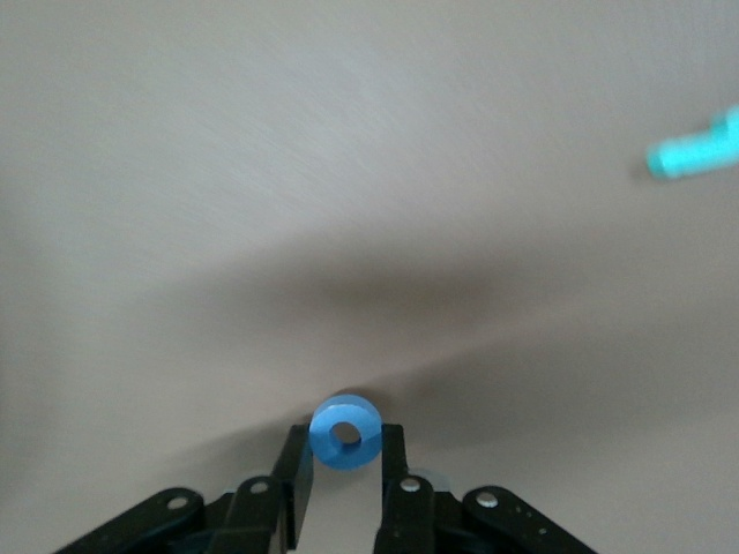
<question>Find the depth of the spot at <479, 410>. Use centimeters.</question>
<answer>17.0</answer>
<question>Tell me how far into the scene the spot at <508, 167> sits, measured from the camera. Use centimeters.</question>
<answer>15.7</answer>
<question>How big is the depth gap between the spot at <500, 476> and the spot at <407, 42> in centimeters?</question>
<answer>2.4</answer>
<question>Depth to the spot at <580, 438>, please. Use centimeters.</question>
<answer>17.3</answer>
